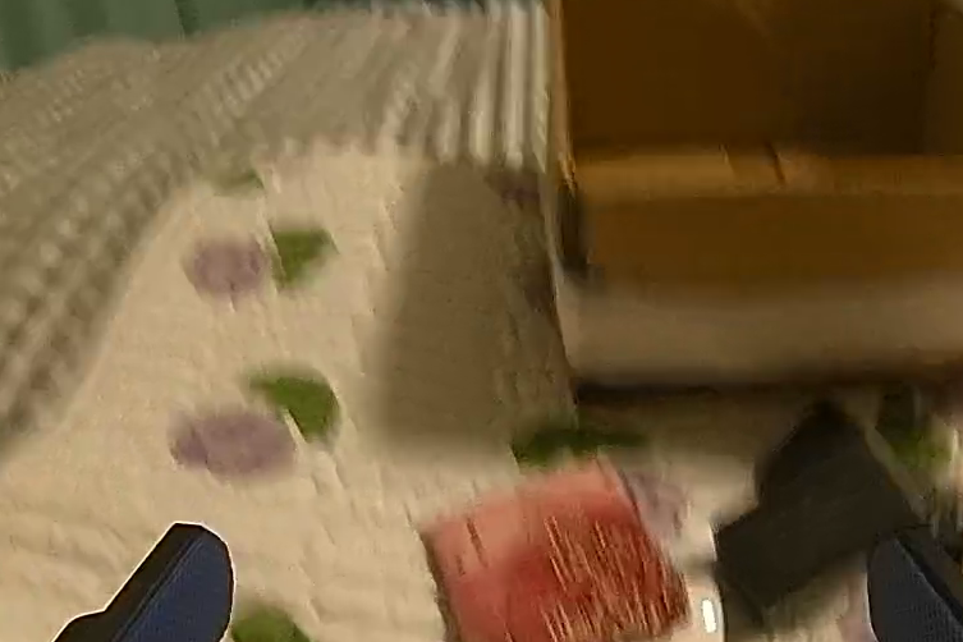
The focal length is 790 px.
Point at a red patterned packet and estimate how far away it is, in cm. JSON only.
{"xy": [550, 576], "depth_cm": 23.2}
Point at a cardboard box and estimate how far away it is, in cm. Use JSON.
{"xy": [700, 235], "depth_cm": 24.0}
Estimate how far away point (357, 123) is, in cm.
44.0
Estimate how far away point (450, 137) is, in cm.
43.4
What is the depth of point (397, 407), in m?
0.296
